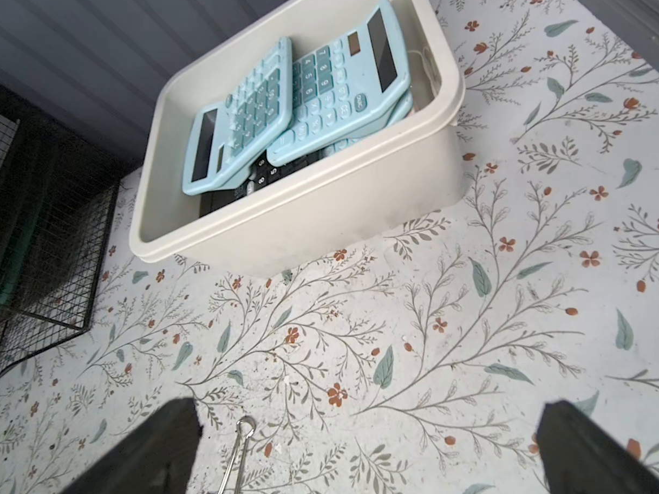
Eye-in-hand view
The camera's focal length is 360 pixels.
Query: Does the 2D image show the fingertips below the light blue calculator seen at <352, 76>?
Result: yes
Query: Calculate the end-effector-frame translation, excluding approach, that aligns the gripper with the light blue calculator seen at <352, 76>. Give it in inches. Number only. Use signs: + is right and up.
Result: -0.8, +1.7
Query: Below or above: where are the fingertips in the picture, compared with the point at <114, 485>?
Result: above
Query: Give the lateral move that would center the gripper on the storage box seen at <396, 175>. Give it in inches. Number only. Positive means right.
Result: +0.6
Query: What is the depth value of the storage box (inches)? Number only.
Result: 10.9
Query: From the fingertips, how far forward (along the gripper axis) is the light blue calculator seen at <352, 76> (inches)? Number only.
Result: 11.0
